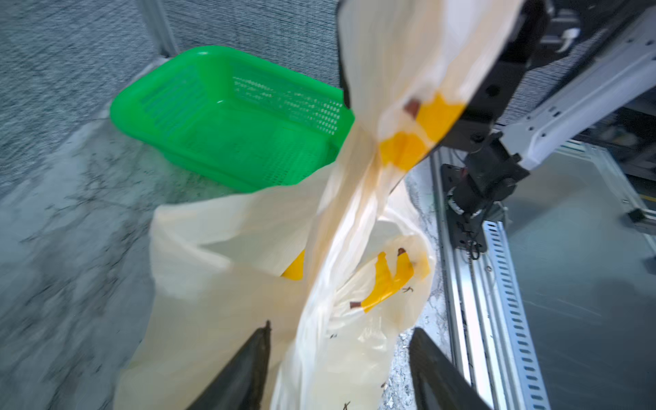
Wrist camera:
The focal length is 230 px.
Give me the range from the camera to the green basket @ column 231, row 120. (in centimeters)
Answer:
~48.9cm
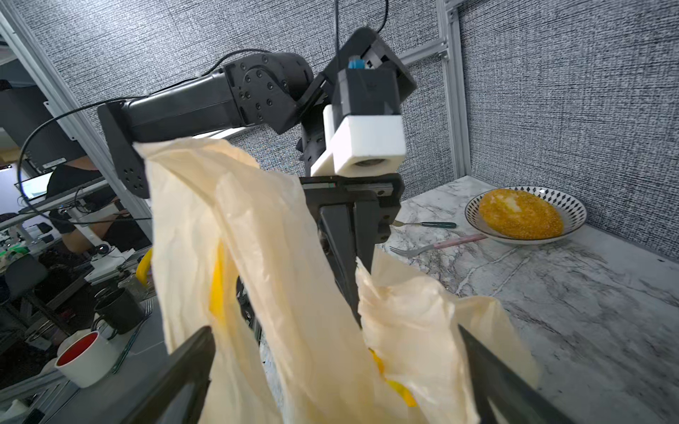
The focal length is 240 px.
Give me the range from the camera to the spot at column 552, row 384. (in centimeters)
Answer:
~30.5cm
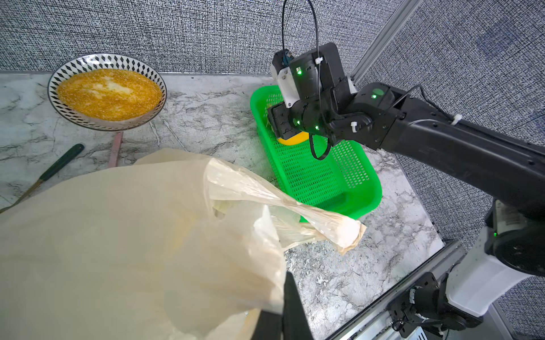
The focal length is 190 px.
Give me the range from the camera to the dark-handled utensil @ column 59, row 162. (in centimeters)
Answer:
~35.3cm
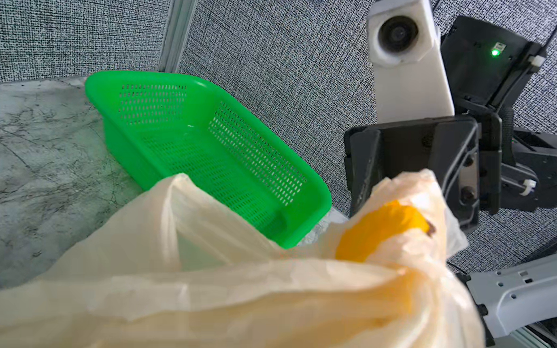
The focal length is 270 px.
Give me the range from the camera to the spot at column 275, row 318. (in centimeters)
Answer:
~8.5cm
